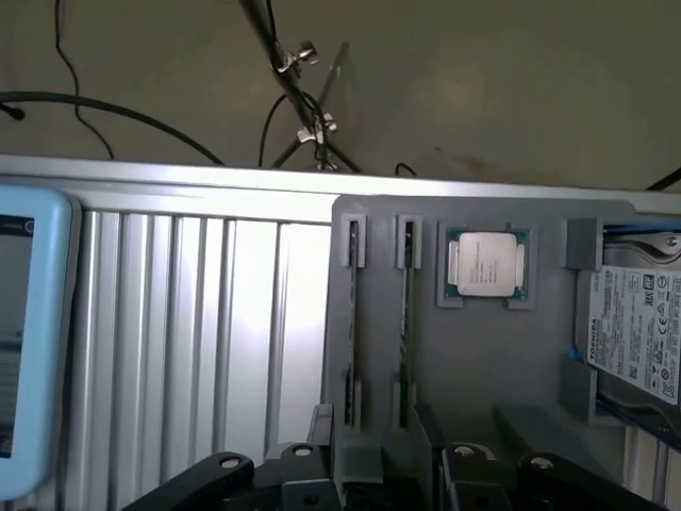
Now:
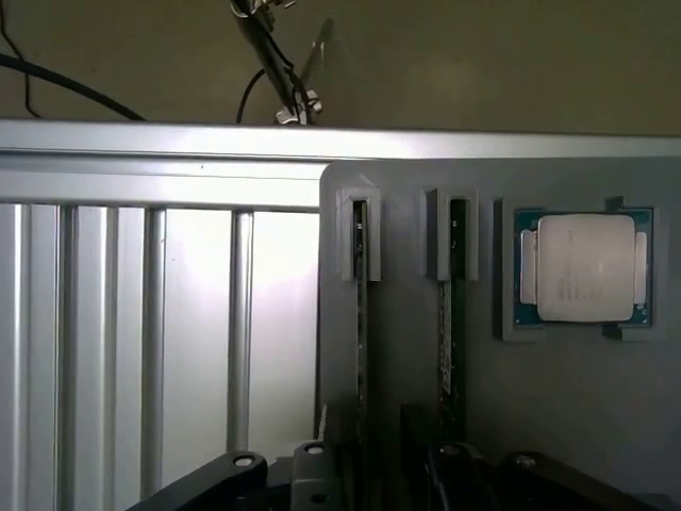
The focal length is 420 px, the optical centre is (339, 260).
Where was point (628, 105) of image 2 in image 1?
[616, 128]
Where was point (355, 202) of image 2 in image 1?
[351, 222]
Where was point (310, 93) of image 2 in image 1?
[326, 115]
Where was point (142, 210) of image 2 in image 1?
[221, 220]
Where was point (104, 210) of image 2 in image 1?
[198, 220]
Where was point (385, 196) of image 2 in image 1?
[369, 218]
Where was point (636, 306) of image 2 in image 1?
[517, 287]
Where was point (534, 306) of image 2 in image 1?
[456, 286]
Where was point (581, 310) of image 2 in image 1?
[483, 289]
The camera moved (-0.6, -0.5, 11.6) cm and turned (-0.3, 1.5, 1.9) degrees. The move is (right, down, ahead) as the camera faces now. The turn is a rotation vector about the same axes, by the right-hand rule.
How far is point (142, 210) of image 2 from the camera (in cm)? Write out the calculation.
Same point in image 1: (221, 220)
Lens distortion: small
Corrected for the turn = (221, 220) rotated by (0.3, -1.5, -1.9) degrees = (208, 222)
Shift in x = 208 − 142 = 66 px
Pixels from centre = 208 − 339 = -131 px
Depth = (focal length × move right − pixels from centre × move ahead) / shift = (420 × (-0.6) − (-131) × 11.6) / 66 = (-252 − (-1519.6)) / 66 = 1267.6 / 66 = 19.2 cm
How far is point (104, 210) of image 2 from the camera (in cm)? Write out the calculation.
Same point in image 1: (198, 220)
Lens distortion: small
Corrected for the turn = (198, 220) rotated by (0.3, -1.5, -1.9) degrees = (184, 222)
Shift in x = 184 − 104 = 80 px
Pixels from centre = 184 − 339 = -155 px
Depth = (focal length × move right − pixels from centre × move ahead) / shift = (420 × (-0.6) − (-155) × 11.6) / 80 = (-252 − (-1798)) / 80 = 1546 / 80 = 19.3 cm
